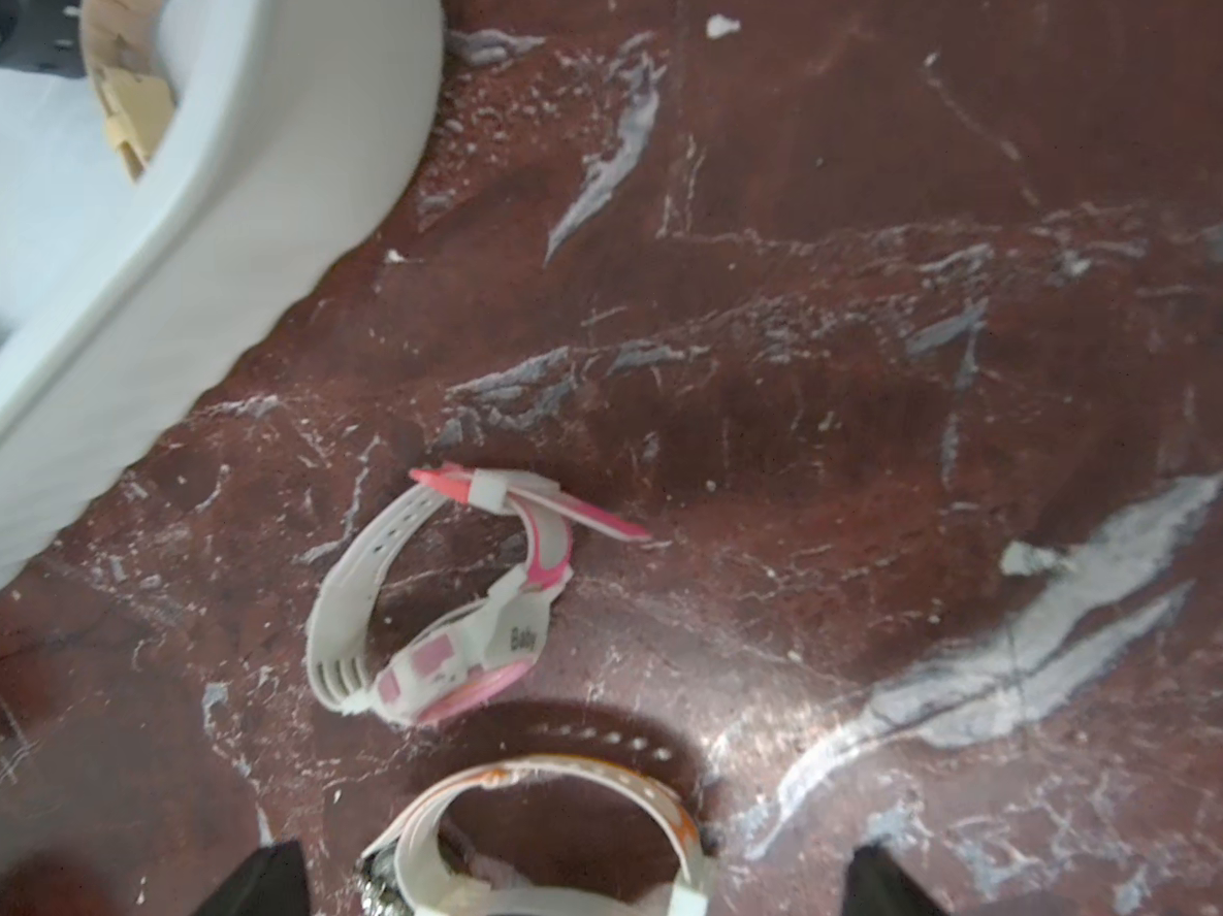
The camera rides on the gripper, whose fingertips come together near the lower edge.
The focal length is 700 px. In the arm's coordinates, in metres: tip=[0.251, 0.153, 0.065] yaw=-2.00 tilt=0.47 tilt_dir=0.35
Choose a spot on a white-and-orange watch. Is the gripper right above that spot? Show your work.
White-and-orange watch: pixel (541, 904)
Spot straight below the gripper: (654, 707)
Offset right in the picture ≈ -0.019 m
Offset up in the picture ≈ -0.037 m
Picture right, in the arm's axes = (cos(yaw), sin(yaw)) = (cos(-2.00), sin(-2.00)) = (-0.416, -0.909)
Picture up, in the arm's axes = (-sin(yaw), cos(yaw)) = (0.909, -0.416)
Move = offset right × picture right + offset up × picture up = -0.019 × (-0.416, -0.909) + (-0.037) × (0.909, -0.416) = (-0.026, 0.033) m
Goal = tip + move = (0.251, 0.153) + (-0.026, 0.033) = (0.225, 0.186) m
Distance to move = √((-0.026)² + 0.033²) = 0.042 m
Lined up (within 0.02 m)? 0.042 ≥ 0.02, so no
